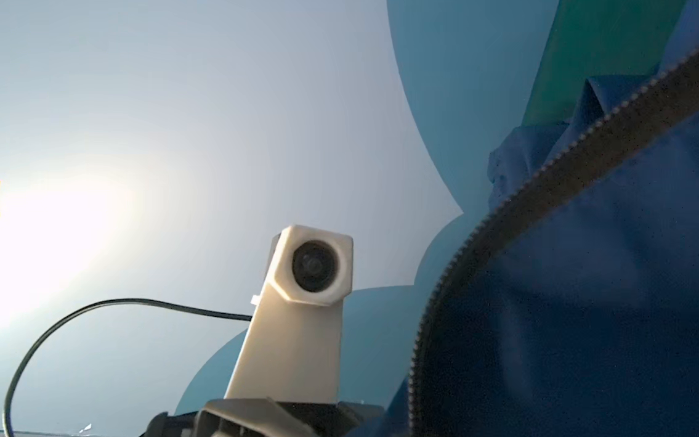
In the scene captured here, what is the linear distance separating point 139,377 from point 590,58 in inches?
28.43

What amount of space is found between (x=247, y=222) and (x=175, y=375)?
271mm

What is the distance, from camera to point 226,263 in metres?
0.60

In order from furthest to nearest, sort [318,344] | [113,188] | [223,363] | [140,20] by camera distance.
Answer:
[223,363]
[113,188]
[140,20]
[318,344]

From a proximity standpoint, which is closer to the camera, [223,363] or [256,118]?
[256,118]

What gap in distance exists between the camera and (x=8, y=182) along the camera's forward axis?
22.22 inches

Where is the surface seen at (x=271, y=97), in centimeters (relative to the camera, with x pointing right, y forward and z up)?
(-9.1, 52.1, 13.9)

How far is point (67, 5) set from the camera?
49.0 cm

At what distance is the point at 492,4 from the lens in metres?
0.47

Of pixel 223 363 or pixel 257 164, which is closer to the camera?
pixel 257 164

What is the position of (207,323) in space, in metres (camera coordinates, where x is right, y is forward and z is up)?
(-0.201, 0.643, -0.142)

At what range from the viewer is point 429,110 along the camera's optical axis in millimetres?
520

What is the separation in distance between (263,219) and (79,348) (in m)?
0.33

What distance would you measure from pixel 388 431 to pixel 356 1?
1.556ft

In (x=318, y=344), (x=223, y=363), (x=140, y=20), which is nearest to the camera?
(x=318, y=344)

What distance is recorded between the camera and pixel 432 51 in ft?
1.62

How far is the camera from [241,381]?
16.7 centimetres

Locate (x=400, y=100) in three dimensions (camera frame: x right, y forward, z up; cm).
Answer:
(6.7, 51.8, 14.0)

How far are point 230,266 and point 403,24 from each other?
378 mm

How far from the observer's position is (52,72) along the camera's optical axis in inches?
20.32

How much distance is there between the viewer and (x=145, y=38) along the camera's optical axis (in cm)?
50.1

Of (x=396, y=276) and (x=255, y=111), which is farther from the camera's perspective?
(x=396, y=276)

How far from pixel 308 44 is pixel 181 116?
173 mm
